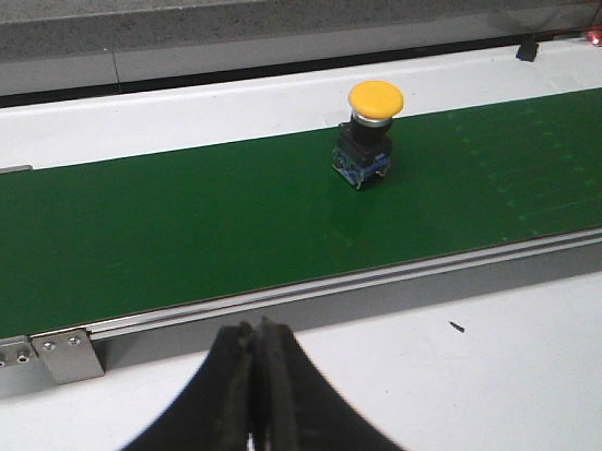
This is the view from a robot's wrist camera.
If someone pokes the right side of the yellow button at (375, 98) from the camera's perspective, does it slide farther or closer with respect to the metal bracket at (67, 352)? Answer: closer
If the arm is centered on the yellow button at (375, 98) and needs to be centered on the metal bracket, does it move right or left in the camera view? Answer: left
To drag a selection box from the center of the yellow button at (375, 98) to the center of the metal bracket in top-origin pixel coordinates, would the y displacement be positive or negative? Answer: positive
